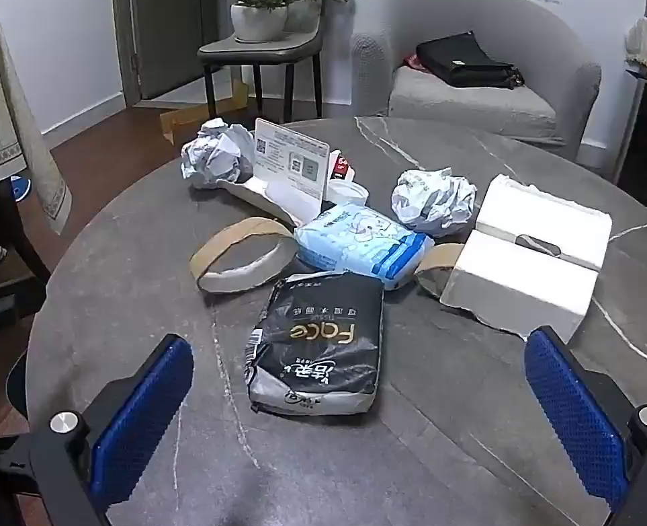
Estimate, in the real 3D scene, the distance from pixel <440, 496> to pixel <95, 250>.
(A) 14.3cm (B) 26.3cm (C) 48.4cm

(B) 26.3cm

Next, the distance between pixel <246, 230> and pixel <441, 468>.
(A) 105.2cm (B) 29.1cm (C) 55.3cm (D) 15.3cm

(D) 15.3cm

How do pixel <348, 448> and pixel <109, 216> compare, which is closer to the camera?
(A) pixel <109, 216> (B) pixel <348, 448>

(B) pixel <348, 448>

